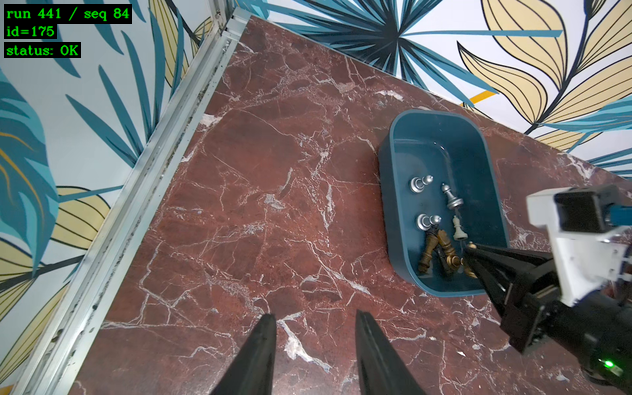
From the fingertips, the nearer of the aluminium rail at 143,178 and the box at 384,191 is the box.
